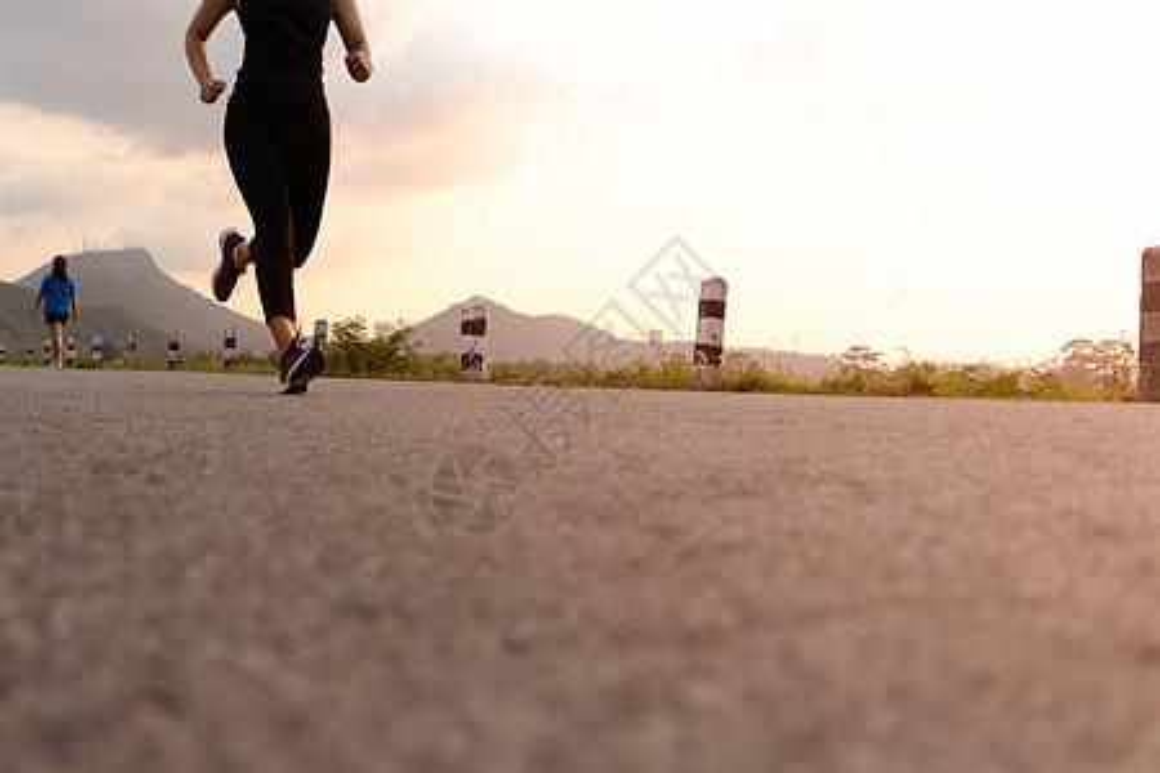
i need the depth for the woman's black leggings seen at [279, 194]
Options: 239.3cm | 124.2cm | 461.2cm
461.2cm
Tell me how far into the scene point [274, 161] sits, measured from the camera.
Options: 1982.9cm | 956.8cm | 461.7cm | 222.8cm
461.7cm
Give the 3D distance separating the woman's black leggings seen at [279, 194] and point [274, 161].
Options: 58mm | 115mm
115mm
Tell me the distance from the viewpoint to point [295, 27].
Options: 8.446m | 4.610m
4.610m
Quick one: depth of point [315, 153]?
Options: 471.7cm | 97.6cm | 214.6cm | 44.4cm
471.7cm
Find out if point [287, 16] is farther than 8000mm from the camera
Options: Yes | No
No
